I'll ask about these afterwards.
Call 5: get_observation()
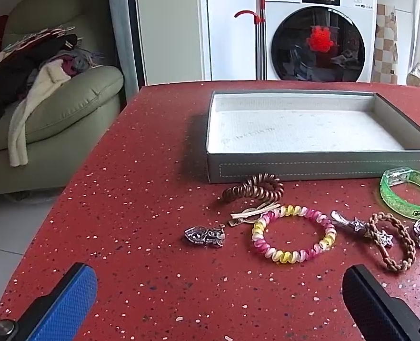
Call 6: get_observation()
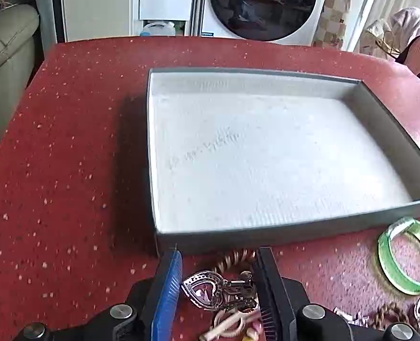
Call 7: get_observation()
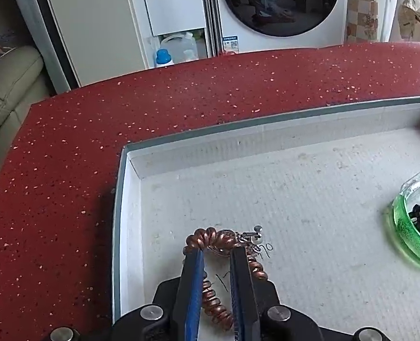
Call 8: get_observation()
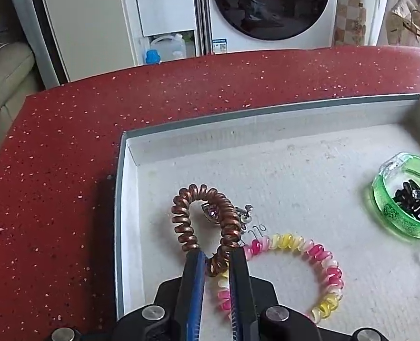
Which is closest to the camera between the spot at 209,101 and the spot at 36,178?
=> the spot at 36,178
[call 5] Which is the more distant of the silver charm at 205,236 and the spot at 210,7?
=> the spot at 210,7
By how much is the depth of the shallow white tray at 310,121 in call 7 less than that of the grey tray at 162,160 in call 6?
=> 4.8 centimeters
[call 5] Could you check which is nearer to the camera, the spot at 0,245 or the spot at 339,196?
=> the spot at 339,196
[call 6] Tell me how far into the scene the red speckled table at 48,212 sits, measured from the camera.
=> around 21.9 centimeters
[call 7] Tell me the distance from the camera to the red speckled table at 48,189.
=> around 24.6 centimeters
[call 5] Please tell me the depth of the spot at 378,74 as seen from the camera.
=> around 138.8 centimeters
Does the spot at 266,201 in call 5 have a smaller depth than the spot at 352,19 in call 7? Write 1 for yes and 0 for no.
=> 1
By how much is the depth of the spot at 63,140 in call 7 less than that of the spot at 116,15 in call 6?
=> 62.4 centimeters
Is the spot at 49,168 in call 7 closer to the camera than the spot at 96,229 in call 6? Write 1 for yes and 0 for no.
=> 0
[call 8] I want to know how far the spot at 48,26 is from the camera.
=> around 78.3 centimeters
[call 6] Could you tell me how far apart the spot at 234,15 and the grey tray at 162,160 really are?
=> around 119.9 centimeters
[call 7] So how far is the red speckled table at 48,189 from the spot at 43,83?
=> around 88.1 centimeters
